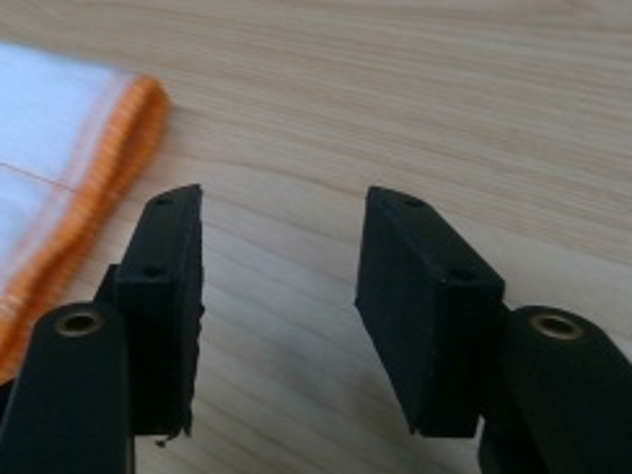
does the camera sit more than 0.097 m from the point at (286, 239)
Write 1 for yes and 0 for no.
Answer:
1
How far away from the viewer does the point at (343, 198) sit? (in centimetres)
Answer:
About 15.8 cm
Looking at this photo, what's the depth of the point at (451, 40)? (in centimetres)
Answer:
About 18.9 cm
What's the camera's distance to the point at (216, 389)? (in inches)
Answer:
About 5.2 in
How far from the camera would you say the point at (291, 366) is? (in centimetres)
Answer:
About 13.4 cm
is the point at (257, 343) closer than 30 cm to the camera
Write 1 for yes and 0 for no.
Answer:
1
